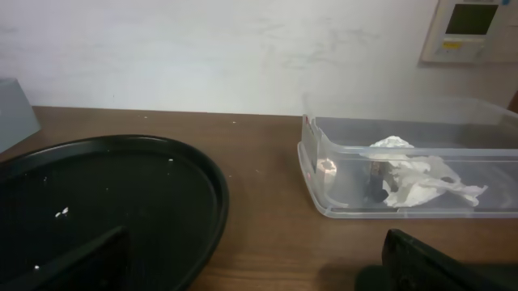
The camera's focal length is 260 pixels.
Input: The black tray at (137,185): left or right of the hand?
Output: left
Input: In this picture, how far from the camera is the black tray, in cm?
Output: ~37.3 centimetres
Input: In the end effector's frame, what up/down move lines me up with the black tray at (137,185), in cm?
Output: down by 13.7 centimetres
